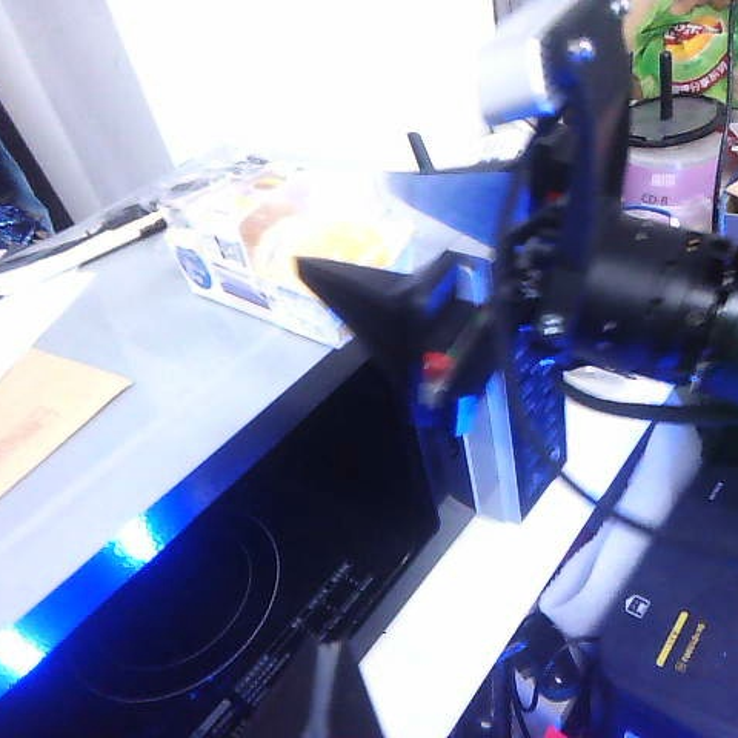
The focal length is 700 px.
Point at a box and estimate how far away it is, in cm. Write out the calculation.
Location: (248, 214)
Edges: (248, 312), (305, 166)
Apparent size = sqrt((305 - 248)**2 + (312 - 166)**2) = 157 px
True size ~ 8.2 cm
Depth = focal length * true size / apparent size = 700 * 8.2 / 157 = 36.6 cm
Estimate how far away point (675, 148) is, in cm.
84.2
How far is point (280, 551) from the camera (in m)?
0.533
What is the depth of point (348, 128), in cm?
86.8
